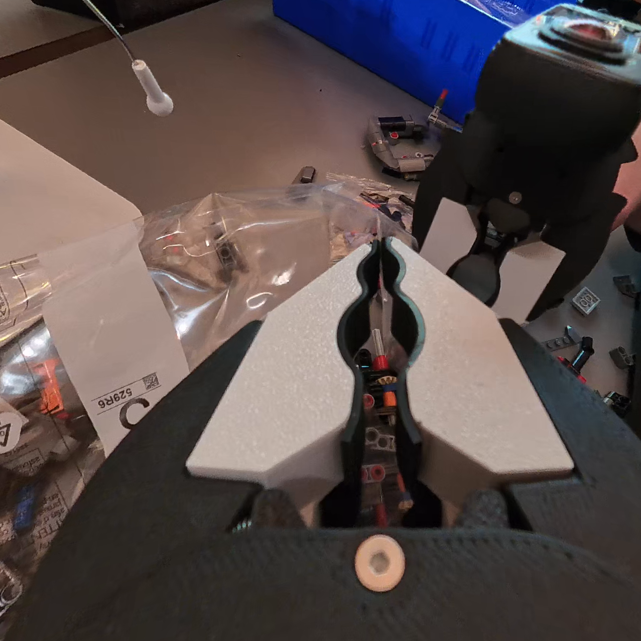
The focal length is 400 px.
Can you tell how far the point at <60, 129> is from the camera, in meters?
0.301 meters.
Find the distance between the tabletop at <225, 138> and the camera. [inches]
12.7 inches.
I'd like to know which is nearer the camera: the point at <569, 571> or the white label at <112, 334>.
The point at <569, 571>.
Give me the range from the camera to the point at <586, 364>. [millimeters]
270 millimeters.
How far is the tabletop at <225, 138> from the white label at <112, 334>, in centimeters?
19.8 centimeters.
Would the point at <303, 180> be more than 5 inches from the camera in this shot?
Yep.
